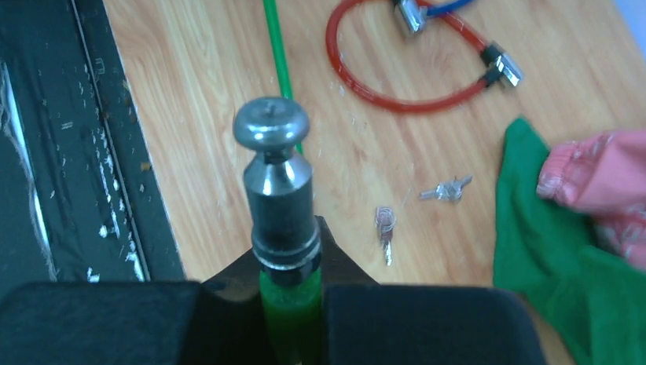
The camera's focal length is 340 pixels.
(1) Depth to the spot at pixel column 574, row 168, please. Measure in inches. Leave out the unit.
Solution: 14.9
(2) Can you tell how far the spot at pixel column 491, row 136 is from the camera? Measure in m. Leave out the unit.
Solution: 0.415
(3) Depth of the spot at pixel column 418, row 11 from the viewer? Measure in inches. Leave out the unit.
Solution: 15.4
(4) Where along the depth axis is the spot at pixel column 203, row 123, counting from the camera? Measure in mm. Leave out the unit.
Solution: 335
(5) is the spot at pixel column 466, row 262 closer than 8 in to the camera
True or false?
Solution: False.
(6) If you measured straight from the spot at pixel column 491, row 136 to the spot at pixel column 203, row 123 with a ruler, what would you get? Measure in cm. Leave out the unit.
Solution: 33.5
